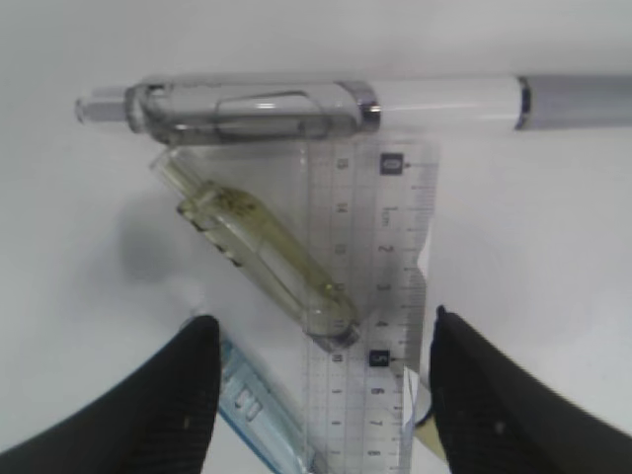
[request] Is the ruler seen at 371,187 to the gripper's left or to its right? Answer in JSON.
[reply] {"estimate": "right"}
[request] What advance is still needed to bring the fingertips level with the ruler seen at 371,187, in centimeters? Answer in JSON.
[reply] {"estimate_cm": 1}
